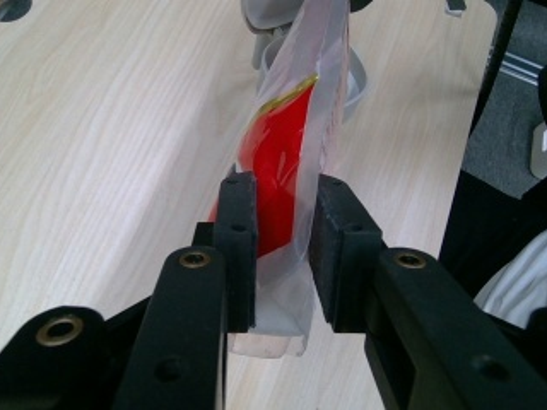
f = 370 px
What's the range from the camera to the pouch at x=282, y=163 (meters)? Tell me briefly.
About 0.109 m from the camera.
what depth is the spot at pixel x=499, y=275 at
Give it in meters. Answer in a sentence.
The camera is 0.420 m from the spot at pixel x=499, y=275.
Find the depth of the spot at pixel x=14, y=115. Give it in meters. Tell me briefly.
About 0.349 m.
